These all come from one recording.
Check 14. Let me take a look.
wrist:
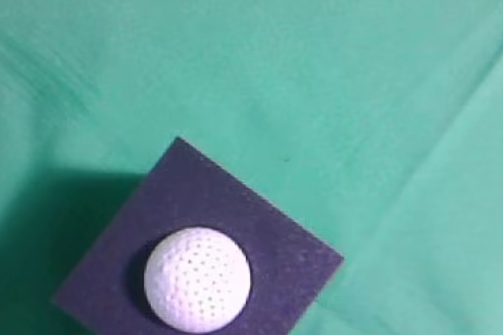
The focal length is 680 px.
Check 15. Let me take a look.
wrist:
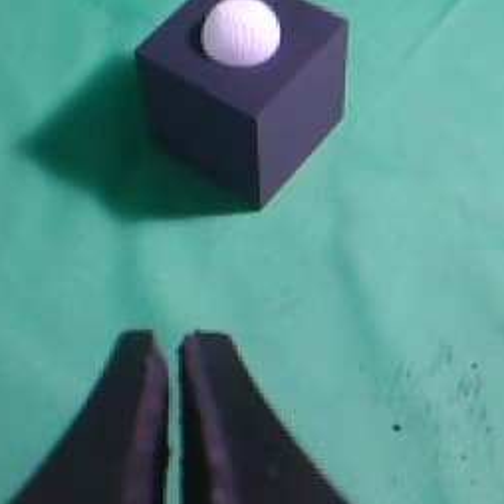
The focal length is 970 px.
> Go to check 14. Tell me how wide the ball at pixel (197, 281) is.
A grasp on the ball at pixel (197, 281) requires a jaw opening of about 3.9 cm.
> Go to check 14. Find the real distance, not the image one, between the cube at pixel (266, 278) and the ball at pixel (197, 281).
The cube at pixel (266, 278) and the ball at pixel (197, 281) are 2.7 cm apart.
